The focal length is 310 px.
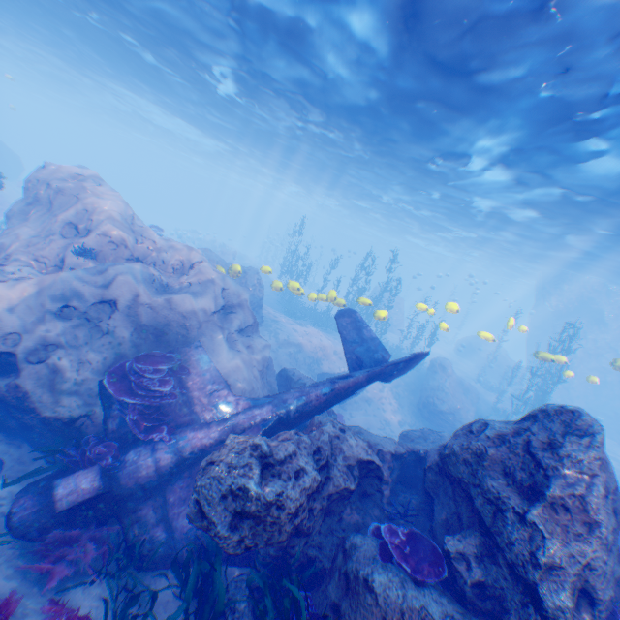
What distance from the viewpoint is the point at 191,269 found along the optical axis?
452 inches

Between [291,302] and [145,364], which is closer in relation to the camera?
[145,364]

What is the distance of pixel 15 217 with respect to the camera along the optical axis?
39.2 feet

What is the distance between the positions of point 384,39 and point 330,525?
13.2 metres

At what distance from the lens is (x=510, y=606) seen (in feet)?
14.5

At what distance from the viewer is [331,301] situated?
13.0 meters

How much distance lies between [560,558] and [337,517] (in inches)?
140

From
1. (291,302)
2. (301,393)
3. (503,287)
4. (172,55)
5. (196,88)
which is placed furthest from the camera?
(503,287)

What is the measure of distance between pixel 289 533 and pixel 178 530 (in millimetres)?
2721

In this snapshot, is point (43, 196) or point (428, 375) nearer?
point (43, 196)

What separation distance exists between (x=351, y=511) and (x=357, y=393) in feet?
39.7

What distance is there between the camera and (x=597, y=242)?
776 inches

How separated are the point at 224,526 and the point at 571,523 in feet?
16.8

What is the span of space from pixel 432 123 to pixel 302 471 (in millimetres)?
14389

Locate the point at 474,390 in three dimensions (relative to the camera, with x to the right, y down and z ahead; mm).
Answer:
(12050, 5936, 22750)

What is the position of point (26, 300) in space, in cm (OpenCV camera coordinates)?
(-702, -23, 768)

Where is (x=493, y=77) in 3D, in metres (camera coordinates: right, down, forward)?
(5.56, -7.05, 9.38)

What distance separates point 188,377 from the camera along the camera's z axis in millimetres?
7867

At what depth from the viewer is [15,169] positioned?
34219 millimetres

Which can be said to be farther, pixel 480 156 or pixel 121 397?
pixel 480 156

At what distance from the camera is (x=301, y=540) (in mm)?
5664

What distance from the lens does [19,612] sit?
4.58 metres

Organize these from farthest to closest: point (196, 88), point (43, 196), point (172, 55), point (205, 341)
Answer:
point (196, 88) → point (172, 55) → point (43, 196) → point (205, 341)
